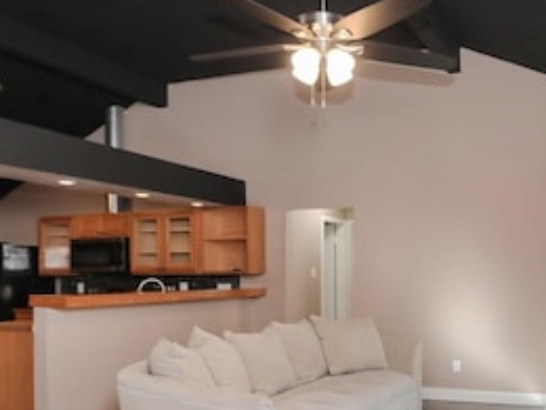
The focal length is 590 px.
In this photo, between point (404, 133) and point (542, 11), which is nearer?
point (542, 11)

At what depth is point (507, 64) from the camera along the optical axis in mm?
5273

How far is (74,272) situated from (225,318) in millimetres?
2213

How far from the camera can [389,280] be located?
573 cm

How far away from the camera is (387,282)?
573cm

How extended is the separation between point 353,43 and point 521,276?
295 cm

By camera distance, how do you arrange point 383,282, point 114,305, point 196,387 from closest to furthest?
point 196,387
point 114,305
point 383,282

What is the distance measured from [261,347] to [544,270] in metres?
2.68

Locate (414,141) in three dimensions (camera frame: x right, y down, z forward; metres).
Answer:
(1.39, -0.61, 5.72)

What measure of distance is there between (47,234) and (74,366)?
12.5ft

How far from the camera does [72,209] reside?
27.7 ft

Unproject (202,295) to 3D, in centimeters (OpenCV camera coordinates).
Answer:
(-61, 85, 566)

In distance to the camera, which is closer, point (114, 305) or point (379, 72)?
point (114, 305)

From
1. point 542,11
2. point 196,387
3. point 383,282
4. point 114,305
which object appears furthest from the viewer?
point 383,282

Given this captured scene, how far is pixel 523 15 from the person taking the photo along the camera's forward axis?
162 inches

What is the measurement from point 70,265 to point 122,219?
0.97m

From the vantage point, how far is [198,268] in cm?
647

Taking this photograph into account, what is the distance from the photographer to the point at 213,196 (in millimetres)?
6266

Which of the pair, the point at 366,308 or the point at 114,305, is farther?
the point at 366,308

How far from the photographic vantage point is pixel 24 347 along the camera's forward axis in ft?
15.3

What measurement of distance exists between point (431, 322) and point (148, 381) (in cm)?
313

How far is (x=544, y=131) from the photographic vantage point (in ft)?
16.6

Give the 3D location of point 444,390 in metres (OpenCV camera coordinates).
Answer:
(1.63, 1.77, 5.34)
